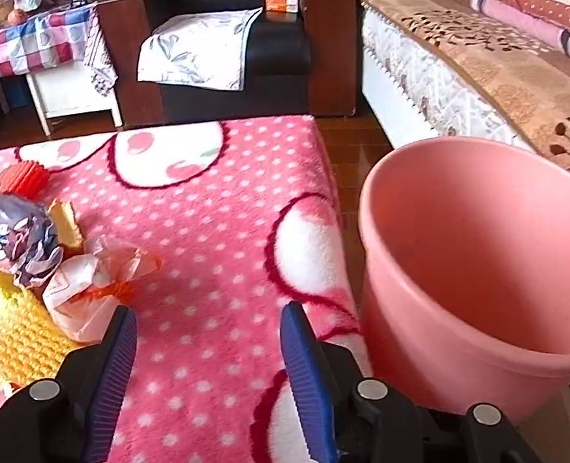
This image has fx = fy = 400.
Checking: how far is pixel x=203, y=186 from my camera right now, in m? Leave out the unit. 0.327
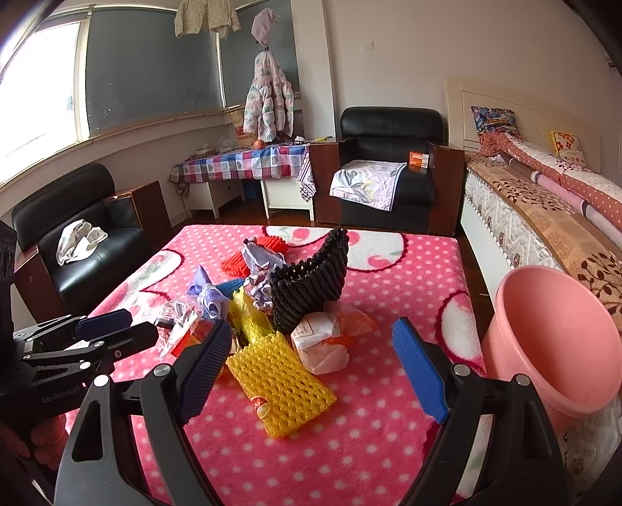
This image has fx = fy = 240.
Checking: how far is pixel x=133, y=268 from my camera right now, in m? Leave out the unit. 0.894
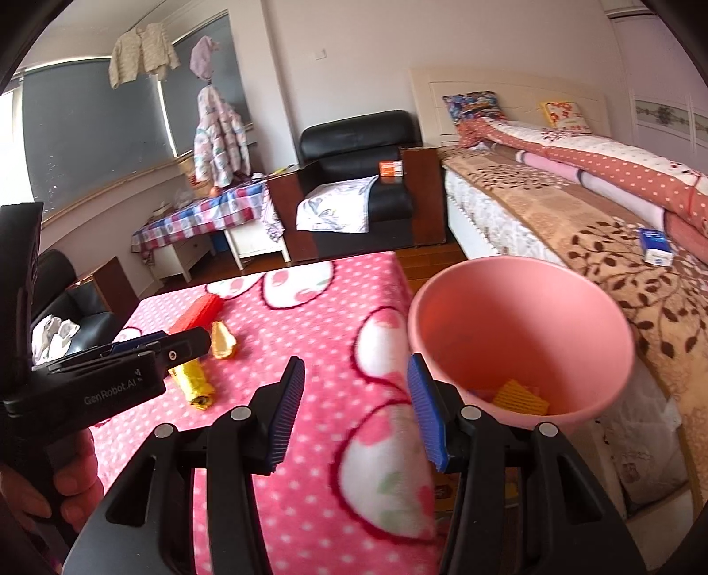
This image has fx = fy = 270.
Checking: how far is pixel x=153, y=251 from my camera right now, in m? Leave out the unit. 1.677
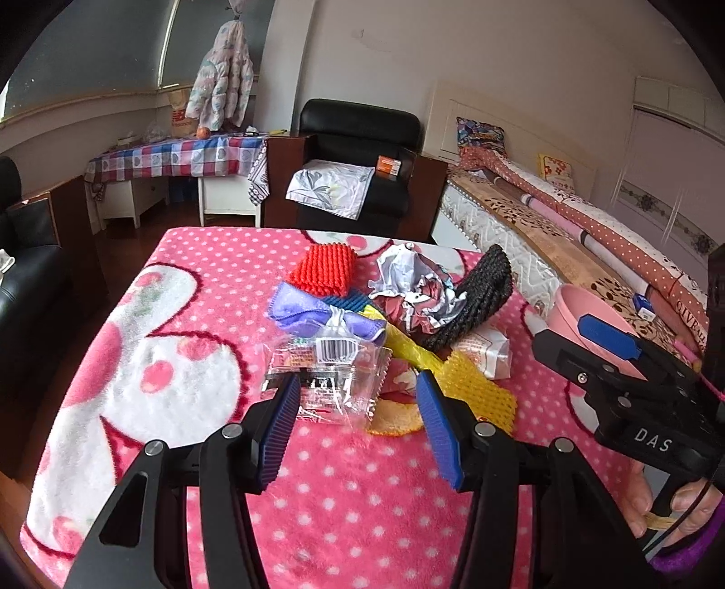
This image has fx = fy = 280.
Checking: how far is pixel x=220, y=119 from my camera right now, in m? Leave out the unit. 1.205
